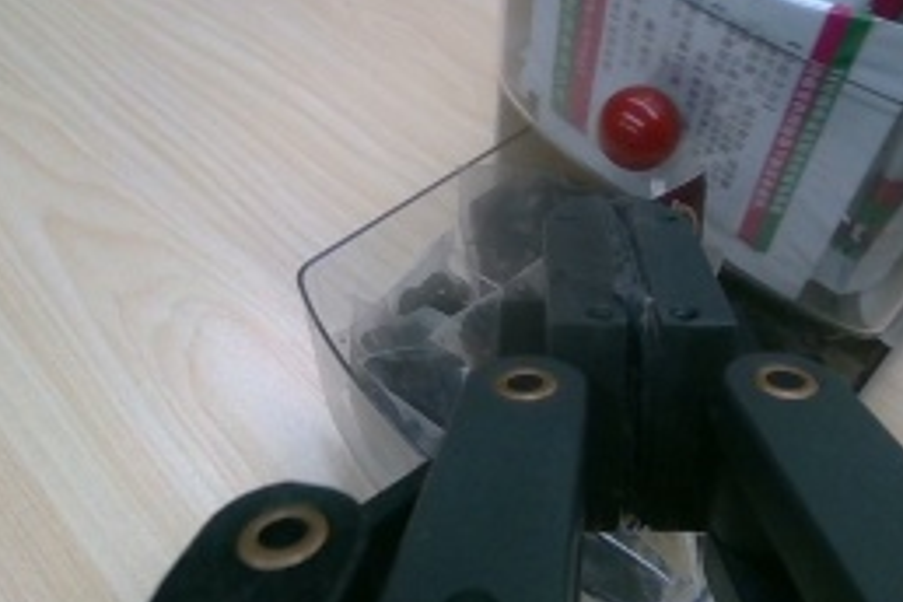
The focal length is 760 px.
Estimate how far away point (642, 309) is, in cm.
8.5
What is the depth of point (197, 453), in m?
0.24
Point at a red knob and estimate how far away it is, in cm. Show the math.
Position in the image: (638, 124)
Endpoints: (640, 85), (640, 169)
Apparent size = 169 - 85 = 84 px
Real size ≈ 1.7 cm
Depth = focal length × real size / apparent size = 760 × 1.7 / 84 = 15.4 cm
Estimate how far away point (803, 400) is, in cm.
6.9
